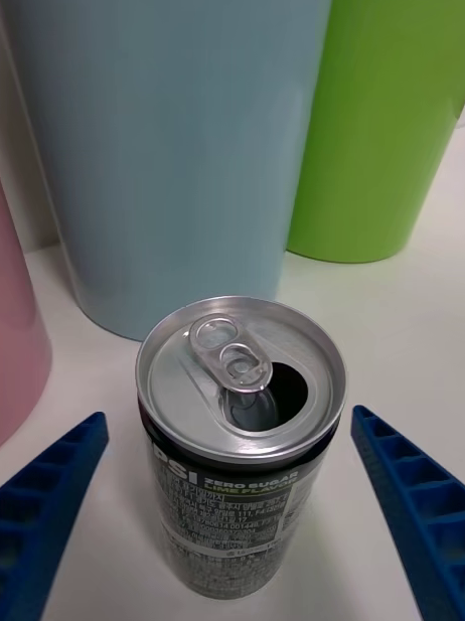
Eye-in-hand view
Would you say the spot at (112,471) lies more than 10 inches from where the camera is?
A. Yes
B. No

B

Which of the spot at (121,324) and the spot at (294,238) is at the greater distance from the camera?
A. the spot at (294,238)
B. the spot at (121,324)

A

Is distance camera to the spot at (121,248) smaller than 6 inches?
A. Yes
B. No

B

